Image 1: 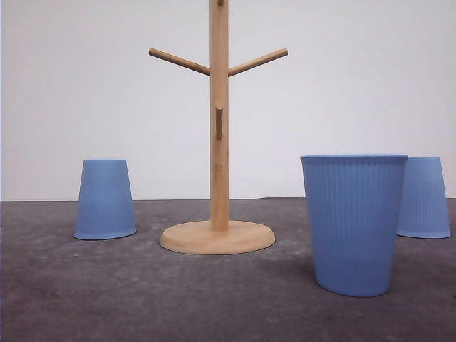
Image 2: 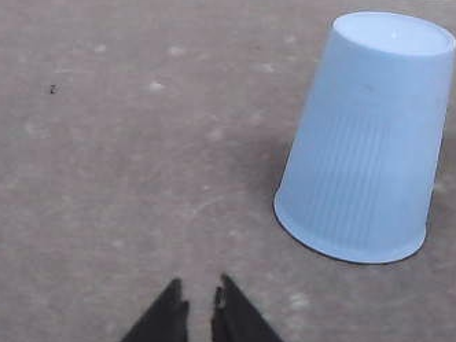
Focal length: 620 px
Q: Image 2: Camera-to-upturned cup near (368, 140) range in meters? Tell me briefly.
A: It's 0.300 metres away.
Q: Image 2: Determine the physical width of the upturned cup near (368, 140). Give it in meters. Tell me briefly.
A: Roughly 0.072 metres.
